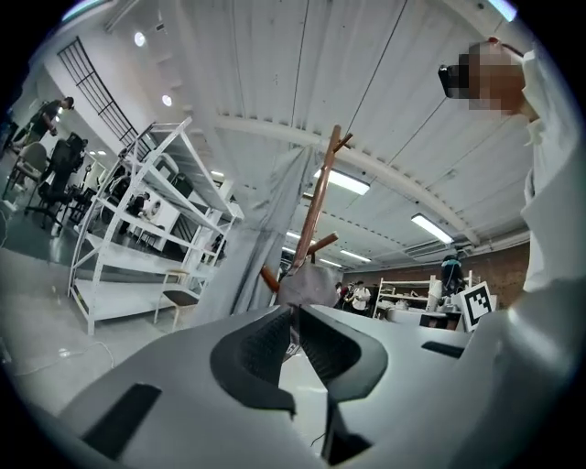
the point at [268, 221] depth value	0.29 m.
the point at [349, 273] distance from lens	5.83 m.
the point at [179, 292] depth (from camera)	1.42 m.
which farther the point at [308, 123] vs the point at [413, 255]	The point at [413, 255].
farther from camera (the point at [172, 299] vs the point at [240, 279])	The point at [172, 299].
